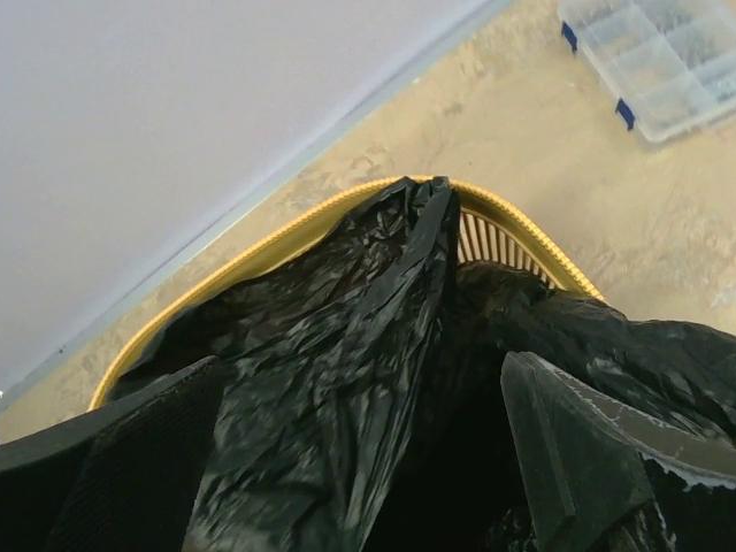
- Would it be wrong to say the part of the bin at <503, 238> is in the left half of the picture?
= yes
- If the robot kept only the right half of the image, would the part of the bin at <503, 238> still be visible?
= yes
